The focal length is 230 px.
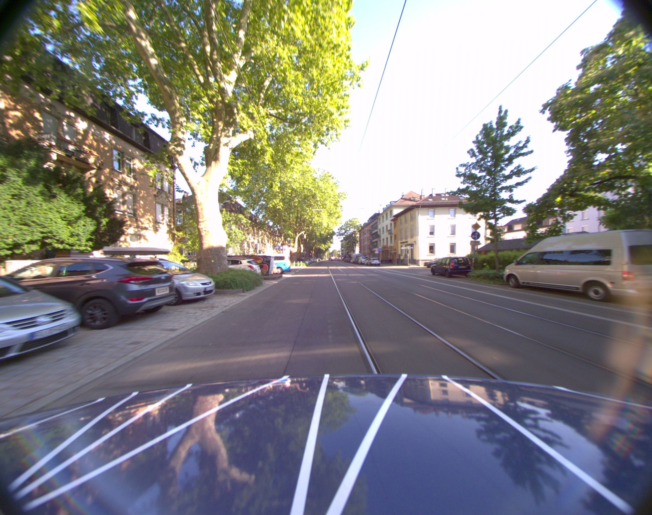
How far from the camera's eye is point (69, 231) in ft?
37.5

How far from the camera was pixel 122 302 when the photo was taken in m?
5.21

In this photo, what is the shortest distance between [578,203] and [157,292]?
887 inches

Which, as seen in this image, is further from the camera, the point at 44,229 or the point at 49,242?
the point at 49,242

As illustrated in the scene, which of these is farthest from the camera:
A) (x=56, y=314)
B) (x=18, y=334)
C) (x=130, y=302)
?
(x=130, y=302)

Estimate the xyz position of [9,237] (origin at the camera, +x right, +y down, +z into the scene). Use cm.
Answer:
(-1315, -92, 949)

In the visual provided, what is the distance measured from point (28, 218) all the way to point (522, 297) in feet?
68.8

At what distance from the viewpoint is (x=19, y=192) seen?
386 inches

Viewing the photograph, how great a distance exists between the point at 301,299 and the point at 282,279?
373 inches

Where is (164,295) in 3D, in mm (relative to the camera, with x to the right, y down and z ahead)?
(-4358, 940, 6129)

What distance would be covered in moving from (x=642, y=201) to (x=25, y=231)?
3187 centimetres

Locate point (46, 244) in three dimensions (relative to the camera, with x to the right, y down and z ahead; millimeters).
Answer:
(-13409, -746, 10917)

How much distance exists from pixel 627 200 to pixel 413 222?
26.1 m

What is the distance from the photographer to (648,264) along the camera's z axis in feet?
23.0

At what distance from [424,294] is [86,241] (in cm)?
1803

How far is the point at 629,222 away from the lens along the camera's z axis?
562 inches

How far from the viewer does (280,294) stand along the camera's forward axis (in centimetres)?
1091

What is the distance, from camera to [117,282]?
5.29 metres

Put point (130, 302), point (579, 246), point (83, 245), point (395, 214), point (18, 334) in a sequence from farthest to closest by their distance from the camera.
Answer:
point (395, 214)
point (83, 245)
point (579, 246)
point (130, 302)
point (18, 334)

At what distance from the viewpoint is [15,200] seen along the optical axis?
1046 centimetres

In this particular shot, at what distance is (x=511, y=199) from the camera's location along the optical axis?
13.5m

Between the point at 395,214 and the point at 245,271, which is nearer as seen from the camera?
the point at 245,271

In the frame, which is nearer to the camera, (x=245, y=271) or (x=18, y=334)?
(x=18, y=334)
